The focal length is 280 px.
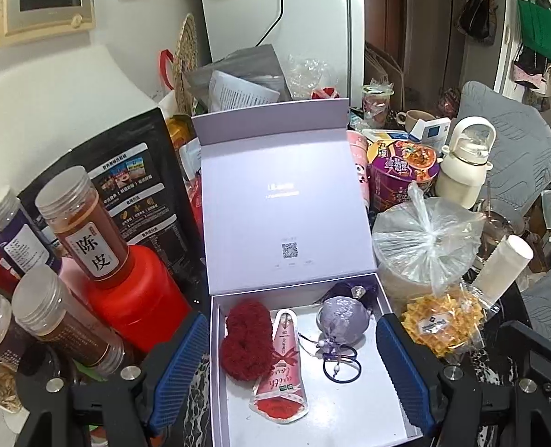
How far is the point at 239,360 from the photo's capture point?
288mm

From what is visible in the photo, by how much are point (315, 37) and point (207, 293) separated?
80.8 cm

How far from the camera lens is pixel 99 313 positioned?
24.7cm

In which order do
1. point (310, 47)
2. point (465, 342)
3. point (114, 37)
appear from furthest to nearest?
point (310, 47) → point (114, 37) → point (465, 342)

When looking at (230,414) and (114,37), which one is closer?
(230,414)

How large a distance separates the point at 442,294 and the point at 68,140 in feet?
1.91

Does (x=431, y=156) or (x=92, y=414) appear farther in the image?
(x=431, y=156)

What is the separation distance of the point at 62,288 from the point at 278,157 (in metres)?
0.32

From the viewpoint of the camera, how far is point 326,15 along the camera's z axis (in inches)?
27.33

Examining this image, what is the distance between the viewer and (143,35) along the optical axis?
0.54 meters

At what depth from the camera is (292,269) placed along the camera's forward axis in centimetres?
35.5

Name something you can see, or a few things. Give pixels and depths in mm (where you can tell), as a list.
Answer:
- lilac drawstring pouch (343, 320): 309 mm
- lilac gift box (336, 444): 246 mm
- black pouch (123, 186): 305 mm
- red bottle (132, 292): 257 mm
- red fuzzy heart (244, 344): 306 mm
- knotted clear plastic bag (425, 241)

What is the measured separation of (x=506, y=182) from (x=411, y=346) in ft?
2.17

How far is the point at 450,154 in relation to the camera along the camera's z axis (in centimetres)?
44.9

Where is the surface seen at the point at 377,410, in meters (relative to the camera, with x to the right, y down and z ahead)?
(0.120, 0.223, 0.269)

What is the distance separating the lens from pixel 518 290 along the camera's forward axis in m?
0.35

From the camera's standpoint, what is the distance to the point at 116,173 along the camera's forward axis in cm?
29.4

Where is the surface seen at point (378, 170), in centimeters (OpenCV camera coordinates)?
(17.0, -9.0, 44.3)
